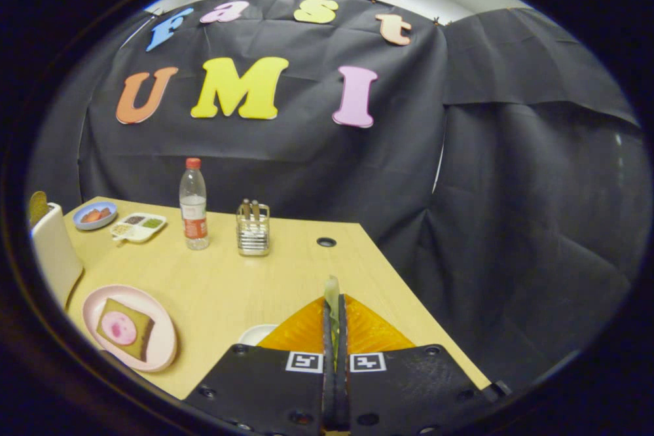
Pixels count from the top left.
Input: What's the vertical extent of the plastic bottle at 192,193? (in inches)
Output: roughly 9.2 inches
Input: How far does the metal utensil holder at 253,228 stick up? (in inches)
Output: roughly 4.2 inches
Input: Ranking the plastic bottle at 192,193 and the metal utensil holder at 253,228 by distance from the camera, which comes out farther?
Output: the metal utensil holder
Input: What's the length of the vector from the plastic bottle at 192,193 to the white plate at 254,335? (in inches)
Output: roughly 13.4 inches
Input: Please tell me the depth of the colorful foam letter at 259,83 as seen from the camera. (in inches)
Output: roughly 24.4 inches
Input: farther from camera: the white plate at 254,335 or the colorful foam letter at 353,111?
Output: the colorful foam letter
